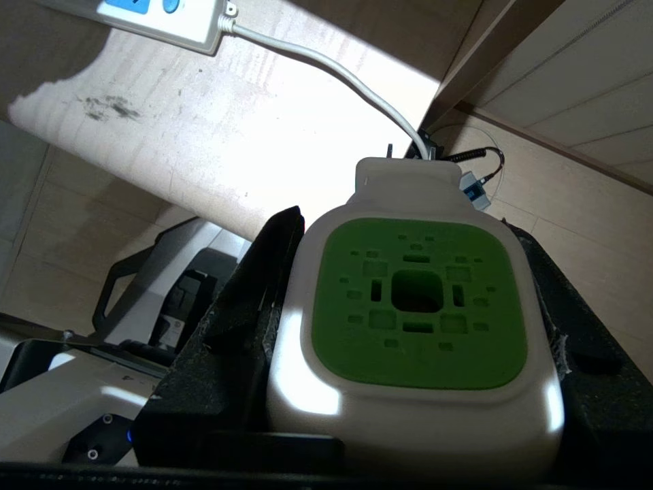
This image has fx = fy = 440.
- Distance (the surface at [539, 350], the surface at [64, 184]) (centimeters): 131.8
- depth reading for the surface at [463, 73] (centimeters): 37.6
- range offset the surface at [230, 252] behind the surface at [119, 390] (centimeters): 48.5
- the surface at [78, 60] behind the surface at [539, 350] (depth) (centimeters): 33.9
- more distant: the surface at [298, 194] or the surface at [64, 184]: surface at [64, 184]
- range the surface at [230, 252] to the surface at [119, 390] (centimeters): 49.9
